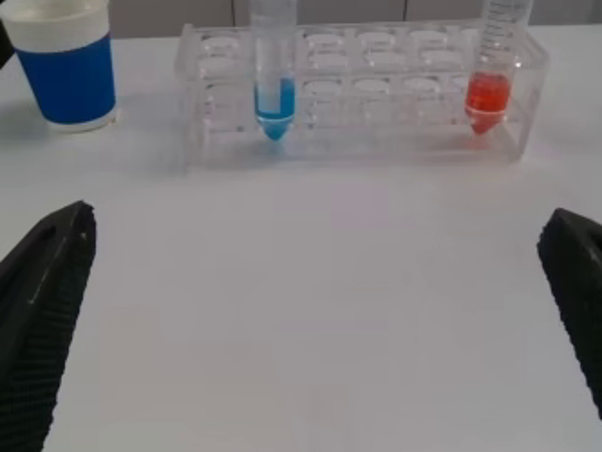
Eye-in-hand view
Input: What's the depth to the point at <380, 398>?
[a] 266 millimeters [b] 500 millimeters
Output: a
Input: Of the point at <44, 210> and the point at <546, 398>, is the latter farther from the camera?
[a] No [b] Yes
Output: a
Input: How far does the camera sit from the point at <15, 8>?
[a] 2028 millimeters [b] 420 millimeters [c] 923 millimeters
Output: b
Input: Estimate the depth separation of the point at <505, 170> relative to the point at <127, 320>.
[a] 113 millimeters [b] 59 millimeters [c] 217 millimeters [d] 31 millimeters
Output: a
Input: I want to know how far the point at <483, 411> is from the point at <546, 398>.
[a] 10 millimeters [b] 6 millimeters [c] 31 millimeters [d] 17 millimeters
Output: c
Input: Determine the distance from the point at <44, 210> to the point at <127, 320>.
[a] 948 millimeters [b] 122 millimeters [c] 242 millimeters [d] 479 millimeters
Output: b
